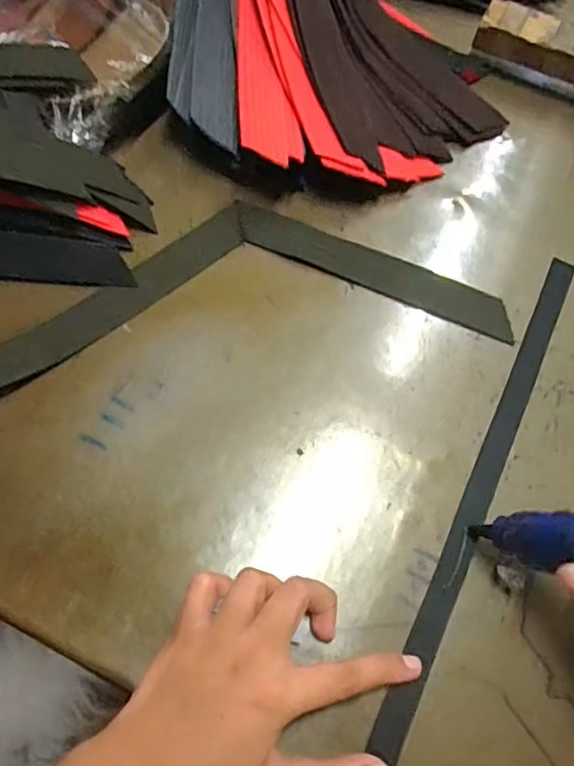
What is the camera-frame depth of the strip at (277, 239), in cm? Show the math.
Edge pixels: (0, 360), (504, 306)
True span across the view: about 35.0 cm
Span in pixels = sqrt((504 - 0)^2 + (360 - 306)^2) = 507 px
Focal length: about 590 px
Distance from the camera = focal length * true span / span in pixels = 590 * 35.0 / 507 = 40.7 cm
